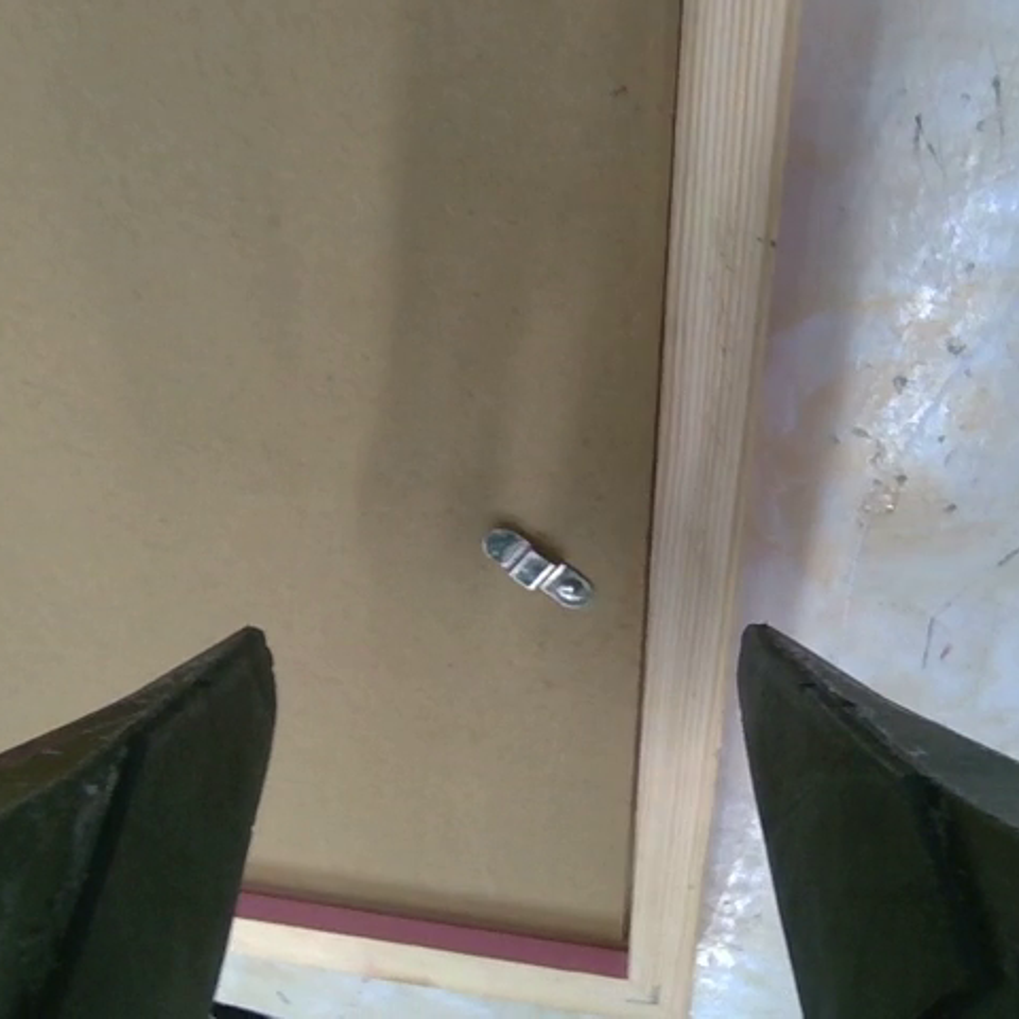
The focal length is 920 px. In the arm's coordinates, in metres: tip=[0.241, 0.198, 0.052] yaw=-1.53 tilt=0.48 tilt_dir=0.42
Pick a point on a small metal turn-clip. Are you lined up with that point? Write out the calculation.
Small metal turn-clip: pixel (538, 563)
Spot straight below the gripper: (547, 538)
Gap right in the picture ≈ -0.002 m
Gap up in the picture ≈ -0.005 m
Picture right, in the arm's axes = (cos(yaw), sin(yaw)) = (cos(-1.53), sin(-1.53)) = (0.041, -0.999)
Picture up, in the arm's axes = (-sin(yaw), cos(yaw)) = (0.999, 0.041)
Move = gap right × picture right + gap up × picture up = -0.002 × (0.041, -0.999) + (-0.005) × (0.999, 0.041) = (-0.005, 0.002) m
New position = tip + move = (0.241, 0.198) + (-0.005, 0.002) = (0.236, 0.200) m
Distance to move = √((-0.005)² + 0.002²) = 0.005 m
Lined up (within 0.02 m)? 0.005 < 0.02, so yes
